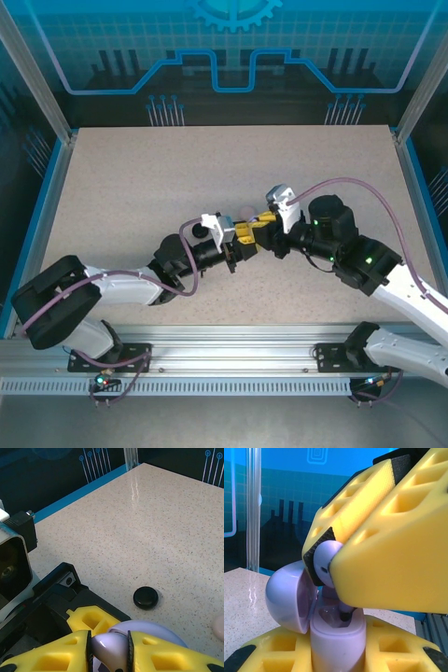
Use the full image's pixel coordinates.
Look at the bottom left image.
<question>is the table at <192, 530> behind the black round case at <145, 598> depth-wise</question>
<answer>Yes</answer>
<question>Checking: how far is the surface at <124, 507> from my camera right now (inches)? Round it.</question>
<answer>26 in</answer>
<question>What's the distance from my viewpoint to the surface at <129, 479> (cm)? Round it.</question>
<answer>77 cm</answer>
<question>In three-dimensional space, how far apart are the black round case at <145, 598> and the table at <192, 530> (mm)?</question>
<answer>242 mm</answer>
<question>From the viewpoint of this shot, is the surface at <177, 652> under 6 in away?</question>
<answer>Yes</answer>
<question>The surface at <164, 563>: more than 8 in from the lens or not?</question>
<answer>Yes</answer>
